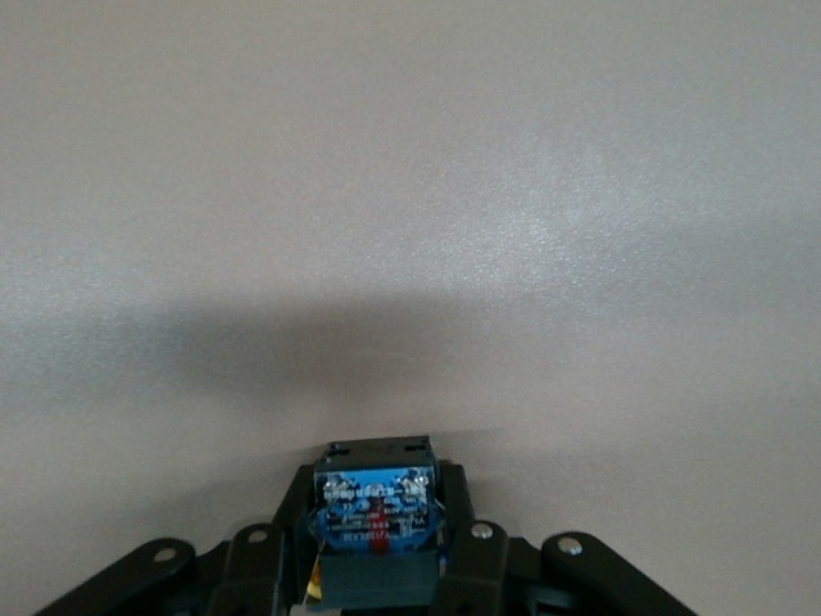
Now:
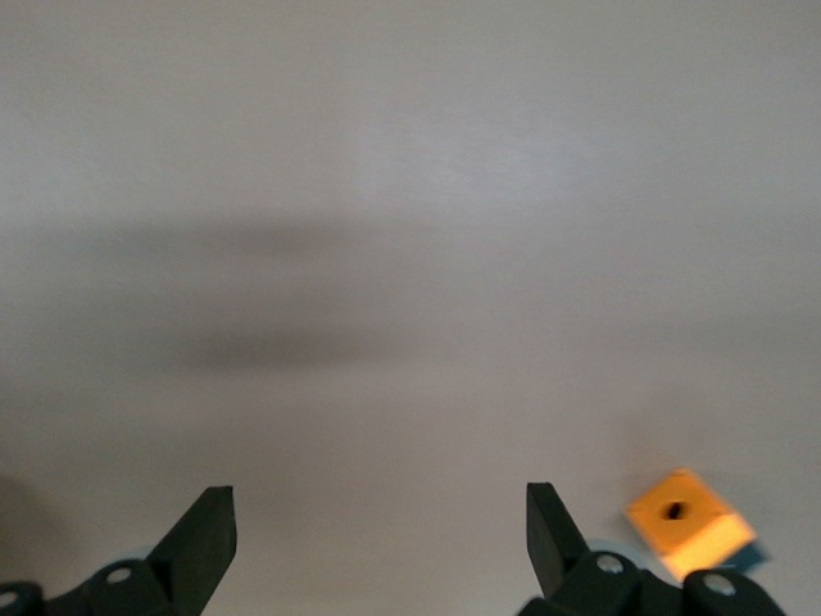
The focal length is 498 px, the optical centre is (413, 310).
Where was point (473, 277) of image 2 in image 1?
[634, 430]
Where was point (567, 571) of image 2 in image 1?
on the gripper
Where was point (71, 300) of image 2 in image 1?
out of view
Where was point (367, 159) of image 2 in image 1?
[308, 152]
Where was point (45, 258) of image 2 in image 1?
out of view
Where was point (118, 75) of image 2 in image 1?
out of view
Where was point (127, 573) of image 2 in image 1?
on the gripper
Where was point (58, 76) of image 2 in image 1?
out of view
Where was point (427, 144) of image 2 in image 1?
[463, 92]
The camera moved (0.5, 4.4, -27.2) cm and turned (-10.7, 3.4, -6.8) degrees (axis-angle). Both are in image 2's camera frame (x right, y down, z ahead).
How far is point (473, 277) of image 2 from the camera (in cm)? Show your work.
Match in image 1: (634, 430)
Lens distortion: small
Without the rotation = (634, 430) rotated by (10.7, -3.4, 6.8) degrees = (584, 355)
Disparity in x = 584 - 473 = 111 px
Pixels from centre = 584 - 413 = 171 px
Depth = (focal length * move right - pixels from centre * move ahead) / disparity = (498 * 0.5 - 171 * (-27.2)) / 111 = (249 - (-4651.2)) / 111 = 4900.2 / 111 = 44.1 cm
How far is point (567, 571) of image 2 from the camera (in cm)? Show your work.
Match in image 1: it moves with the camera, so can't triangulate
Depth ≈ 11.1 cm
